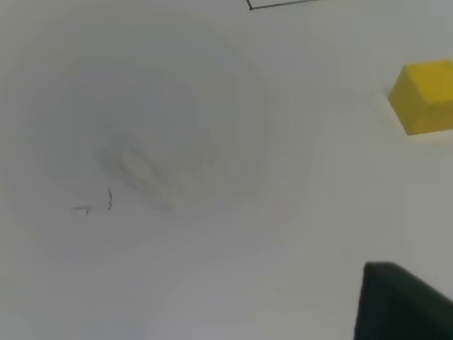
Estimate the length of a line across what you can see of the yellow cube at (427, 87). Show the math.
True span ≈ 5.3 cm
Edge pixels: (424, 62), (434, 131)
Span in pixels = √((434 − 424)² + (131 − 62)²) = 70 px
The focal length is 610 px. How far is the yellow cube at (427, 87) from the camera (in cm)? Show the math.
Distance = focal length × true span / span in pixels = 610 × 5.3 / 70 = 46.2 cm
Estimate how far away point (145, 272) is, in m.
0.405
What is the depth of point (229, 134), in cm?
47.9
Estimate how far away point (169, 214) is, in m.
0.433
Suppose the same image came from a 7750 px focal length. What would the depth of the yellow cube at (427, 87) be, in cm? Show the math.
Distance = focal length × true span / span in pixels = 7750 × 5.3 / 70 = 586.8 cm
